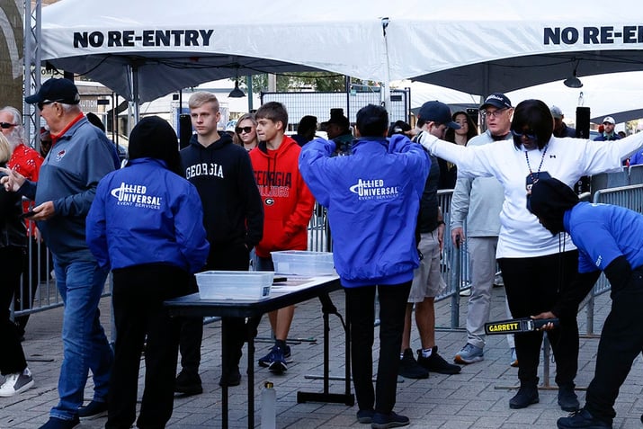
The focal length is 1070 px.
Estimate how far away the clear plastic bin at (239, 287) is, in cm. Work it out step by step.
Endpoints: (196, 282), (273, 282)
Actual span ≈ 39.3 cm
Span in the image = 273 - 196 = 77 px
Depth = focal length × actual span / span in the image = 1070 × 39.3 / 77 = 546.1 cm
